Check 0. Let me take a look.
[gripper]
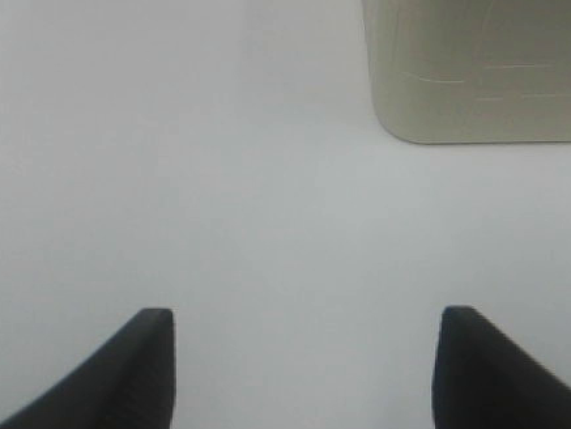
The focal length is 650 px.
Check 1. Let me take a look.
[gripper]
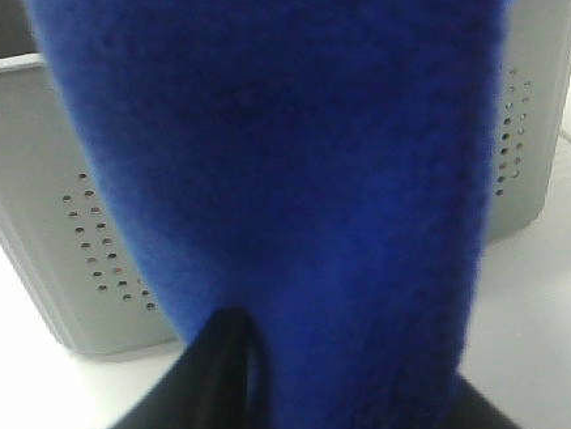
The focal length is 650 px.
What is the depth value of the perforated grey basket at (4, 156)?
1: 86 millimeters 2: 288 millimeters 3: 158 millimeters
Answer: 2
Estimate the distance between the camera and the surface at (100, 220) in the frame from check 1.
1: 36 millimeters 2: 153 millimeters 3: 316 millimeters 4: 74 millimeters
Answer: 3
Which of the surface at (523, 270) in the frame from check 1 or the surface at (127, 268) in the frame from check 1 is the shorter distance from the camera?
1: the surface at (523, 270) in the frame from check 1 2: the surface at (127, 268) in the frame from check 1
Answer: 2
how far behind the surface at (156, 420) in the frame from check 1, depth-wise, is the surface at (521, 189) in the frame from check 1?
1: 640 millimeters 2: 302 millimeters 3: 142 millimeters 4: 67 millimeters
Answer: 2
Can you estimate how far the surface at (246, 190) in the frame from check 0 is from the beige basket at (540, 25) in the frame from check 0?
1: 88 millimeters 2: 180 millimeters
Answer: 2
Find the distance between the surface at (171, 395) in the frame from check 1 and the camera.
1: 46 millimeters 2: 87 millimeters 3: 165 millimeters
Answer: 2
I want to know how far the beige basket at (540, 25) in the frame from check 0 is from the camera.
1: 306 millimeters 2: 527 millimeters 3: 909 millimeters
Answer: 1
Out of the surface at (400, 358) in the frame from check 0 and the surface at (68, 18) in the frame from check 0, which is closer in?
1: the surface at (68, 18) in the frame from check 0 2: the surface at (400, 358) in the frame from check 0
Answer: 2
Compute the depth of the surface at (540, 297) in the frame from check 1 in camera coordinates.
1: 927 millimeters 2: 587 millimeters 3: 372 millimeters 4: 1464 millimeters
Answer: 3
